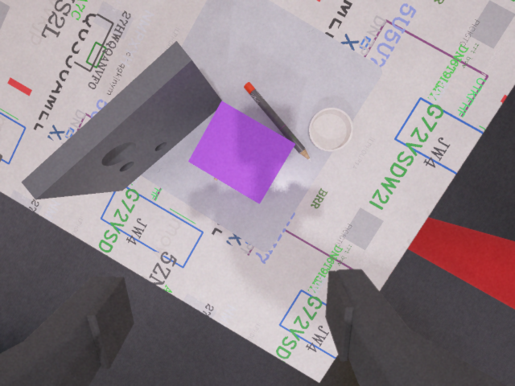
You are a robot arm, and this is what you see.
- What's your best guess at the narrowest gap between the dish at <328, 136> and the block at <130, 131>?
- 11.5 centimetres
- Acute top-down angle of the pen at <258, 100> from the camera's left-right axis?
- 50 deg
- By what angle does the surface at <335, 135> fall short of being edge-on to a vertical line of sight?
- 90 deg
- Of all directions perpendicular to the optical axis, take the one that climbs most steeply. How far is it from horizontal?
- 6 deg
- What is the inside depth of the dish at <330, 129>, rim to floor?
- 1.4 centimetres
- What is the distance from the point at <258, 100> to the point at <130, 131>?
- 16.1 centimetres
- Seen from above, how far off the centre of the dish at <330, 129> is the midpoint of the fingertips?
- 12.7 centimetres
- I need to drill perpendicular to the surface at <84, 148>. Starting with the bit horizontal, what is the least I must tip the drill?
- 89 deg
